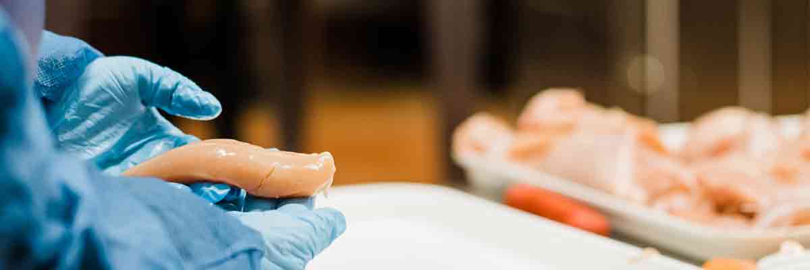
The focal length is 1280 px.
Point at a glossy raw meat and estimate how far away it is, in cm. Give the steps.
Location: (242, 169)
Opposite edges: (124, 172), (333, 175)
Size in the image = √((333 - 124)² + (175 - 172)²) = 209 px
Physical size ≈ 14.8 cm
Distance = focal length · physical size / size in the image = 1280 · 14.8 / 209 = 90.6 cm
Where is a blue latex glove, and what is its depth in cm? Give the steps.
Location: (120, 109)
Opposite edges: (37, 63), (243, 192)
Size in the image = √((243 - 37)² + (192 - 63)²) = 243 px
Physical size ≈ 17.8 cm
Distance = focal length · physical size / size in the image = 1280 · 17.8 / 243 = 93.8 cm
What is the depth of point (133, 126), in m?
0.96
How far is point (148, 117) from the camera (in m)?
0.97
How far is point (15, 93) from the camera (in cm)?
67.2
